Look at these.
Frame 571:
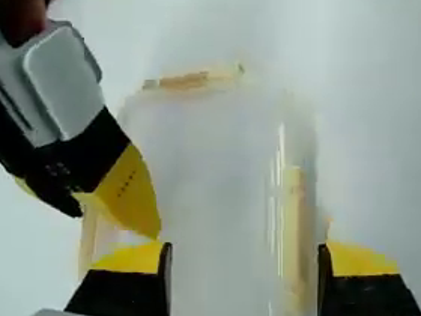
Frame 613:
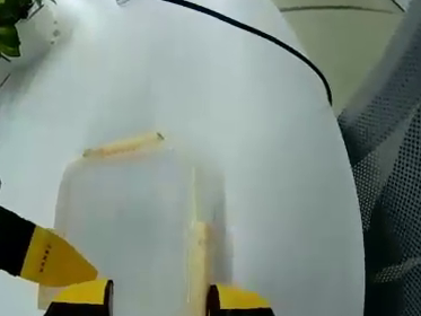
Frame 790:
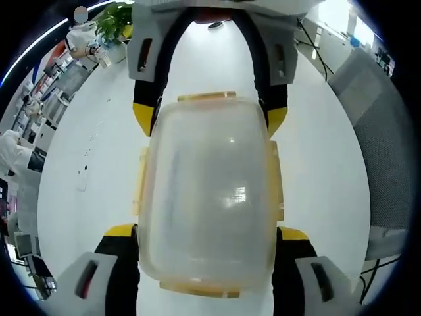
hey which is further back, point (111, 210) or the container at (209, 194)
point (111, 210)
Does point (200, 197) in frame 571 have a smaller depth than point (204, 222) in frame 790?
no
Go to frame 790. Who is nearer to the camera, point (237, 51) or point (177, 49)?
point (237, 51)
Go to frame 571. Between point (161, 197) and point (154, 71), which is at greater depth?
point (154, 71)
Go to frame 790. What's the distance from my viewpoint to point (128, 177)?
roughly 199 mm
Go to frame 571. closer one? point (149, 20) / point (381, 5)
point (381, 5)
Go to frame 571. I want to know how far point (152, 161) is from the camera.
roughly 265 mm
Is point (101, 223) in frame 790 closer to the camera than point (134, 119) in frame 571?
yes
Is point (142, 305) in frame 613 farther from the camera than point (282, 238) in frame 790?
yes
